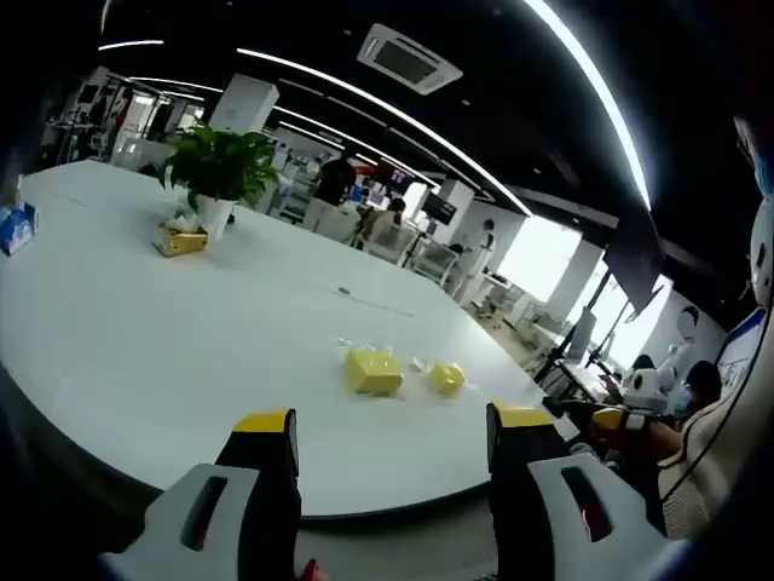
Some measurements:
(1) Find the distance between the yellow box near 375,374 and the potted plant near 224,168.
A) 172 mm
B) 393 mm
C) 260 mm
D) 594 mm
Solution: D) 594 mm
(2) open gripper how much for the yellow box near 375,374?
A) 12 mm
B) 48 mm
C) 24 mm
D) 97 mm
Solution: D) 97 mm
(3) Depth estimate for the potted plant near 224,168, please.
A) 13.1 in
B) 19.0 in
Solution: B) 19.0 in
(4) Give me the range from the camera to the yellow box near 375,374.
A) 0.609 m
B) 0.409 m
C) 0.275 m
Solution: B) 0.409 m
